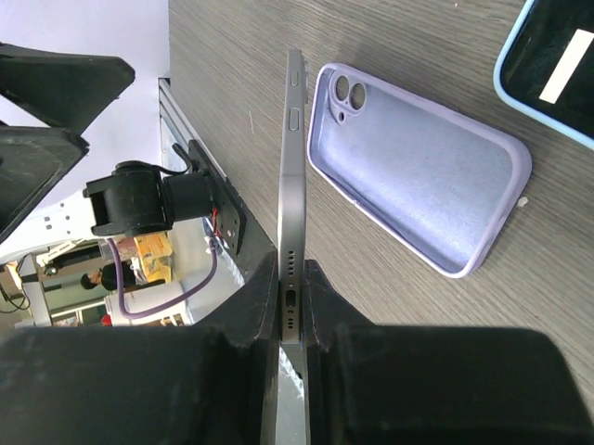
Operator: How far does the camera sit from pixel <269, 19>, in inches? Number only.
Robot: 12.1
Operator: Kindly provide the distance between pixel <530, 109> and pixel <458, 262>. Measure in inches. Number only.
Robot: 3.4
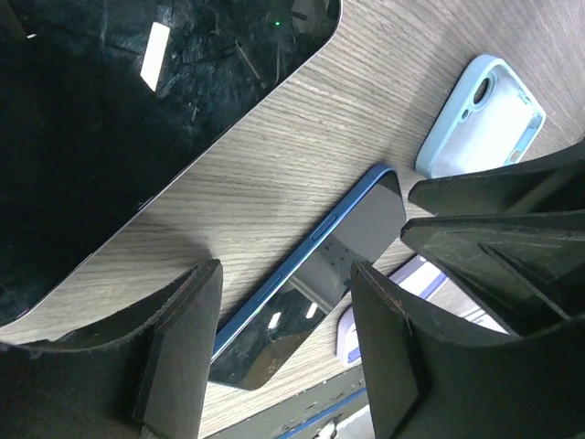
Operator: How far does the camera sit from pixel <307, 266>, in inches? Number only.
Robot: 7.5
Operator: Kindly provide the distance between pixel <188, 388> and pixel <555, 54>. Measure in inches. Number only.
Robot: 13.0
